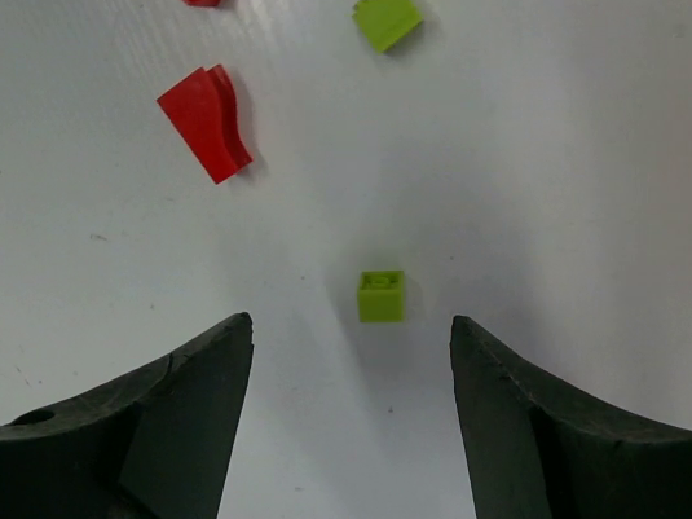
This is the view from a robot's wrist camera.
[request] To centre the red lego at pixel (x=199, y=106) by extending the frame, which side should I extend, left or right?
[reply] left
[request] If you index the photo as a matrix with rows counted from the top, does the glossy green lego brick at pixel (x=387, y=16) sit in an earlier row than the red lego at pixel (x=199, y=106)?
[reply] yes
